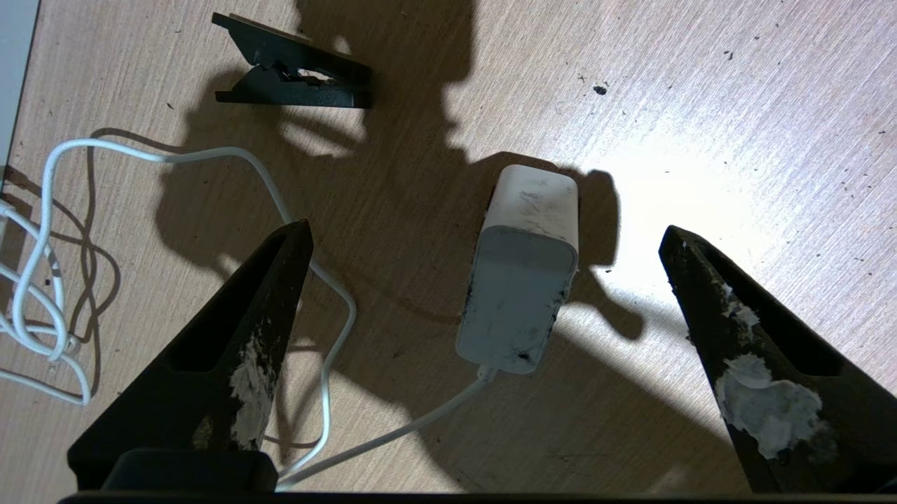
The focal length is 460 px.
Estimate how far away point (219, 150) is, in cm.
22.0
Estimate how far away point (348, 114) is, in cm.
20.6
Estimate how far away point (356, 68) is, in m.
0.189
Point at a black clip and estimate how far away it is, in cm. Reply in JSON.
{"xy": [294, 73], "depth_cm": 19.3}
